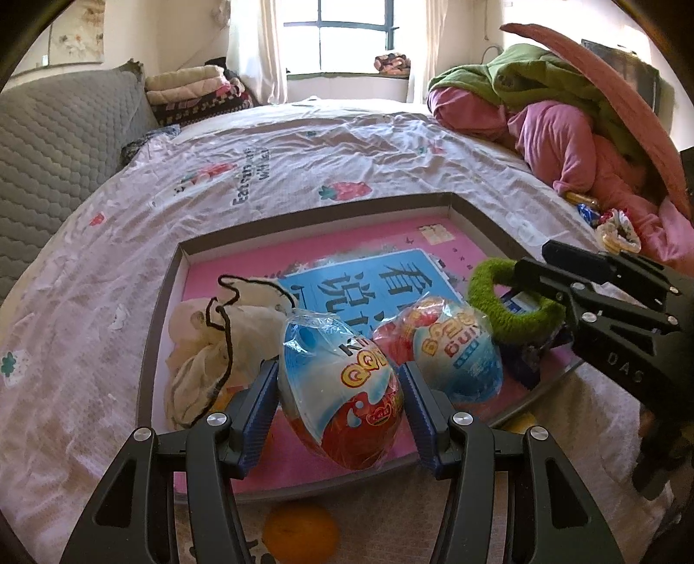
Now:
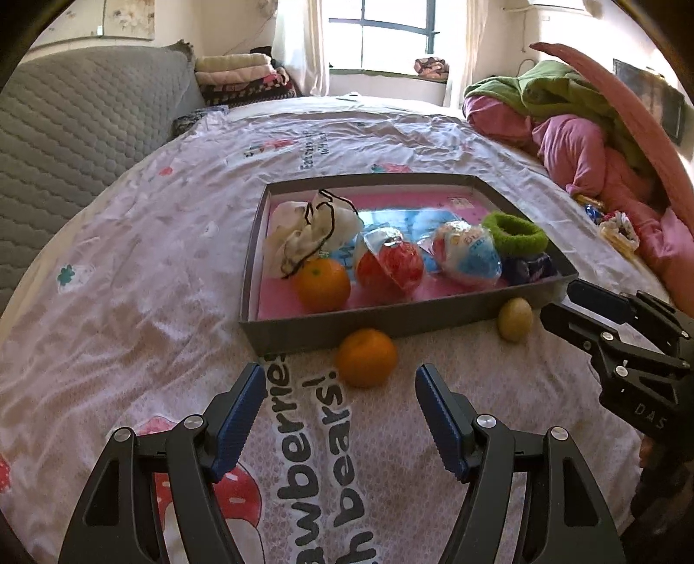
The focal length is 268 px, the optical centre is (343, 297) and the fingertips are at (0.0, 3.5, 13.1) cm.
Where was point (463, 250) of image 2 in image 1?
[444, 366]
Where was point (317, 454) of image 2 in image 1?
out of view
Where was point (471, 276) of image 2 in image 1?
[457, 401]
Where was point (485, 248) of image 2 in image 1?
[480, 358]
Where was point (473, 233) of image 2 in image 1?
[459, 331]
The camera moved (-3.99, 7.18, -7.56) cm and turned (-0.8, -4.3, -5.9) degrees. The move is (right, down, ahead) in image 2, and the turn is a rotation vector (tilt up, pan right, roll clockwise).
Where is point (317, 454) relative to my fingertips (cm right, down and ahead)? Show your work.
Same point in image 1: out of view, so can't triangulate
Depth ~ 13.1 cm
Right of the camera ~ -1.4 cm
Down from the camera ~ 8.7 cm
Offset = (right, down, depth) - fingertips = (-1.4, 8.7, 13.1) - (0.0, 3.5, 13.1) = (-1.4, 5.2, 0.0) cm
If I closed now, would that point be between the fingertips? no
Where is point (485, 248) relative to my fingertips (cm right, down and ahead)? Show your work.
Same point in image 1: (480, 358)
Lens distortion: too large to triangulate
Depth ~ 18.5 cm
Right of the camera ~ 11.1 cm
Down from the camera ~ -3.8 cm
Offset = (right, down, depth) - fingertips = (11.1, -3.8, 18.5) - (0.0, 3.5, 13.1) = (11.1, -7.3, 5.4) cm
If I closed now, would that point be between the fingertips? no
